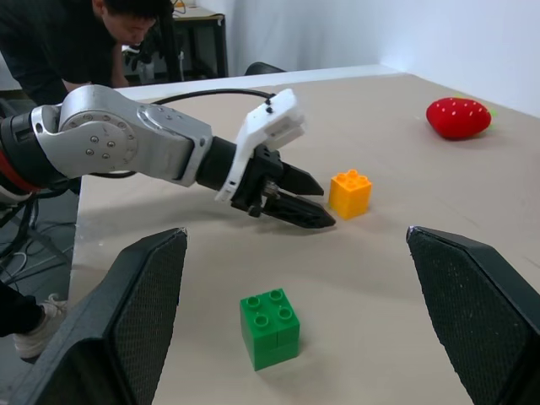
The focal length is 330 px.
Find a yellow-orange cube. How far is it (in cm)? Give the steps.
Pixel: (349, 187)
Opposite edges: (346, 219), (353, 169)
Size in pixels = √((353 − 346)² + (219 − 169)²) = 50 px
True size ≈ 5.3 cm
Distance from the camera = focal length × true size ÷ size in pixels = 330 × 5.3 ÷ 50 = 35.0 cm
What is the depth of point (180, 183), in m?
0.29
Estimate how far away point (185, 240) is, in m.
0.10
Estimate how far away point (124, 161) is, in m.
0.26
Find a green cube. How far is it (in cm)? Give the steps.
Pixel: (268, 321)
Opposite edges: (259, 295), (281, 361)
Size in pixels = √((281 − 259)² + (361 − 295)²) = 70 px
True size ≈ 4.4 cm
Distance from the camera = focal length × true size ÷ size in pixels = 330 × 4.4 ÷ 70 = 20.7 cm
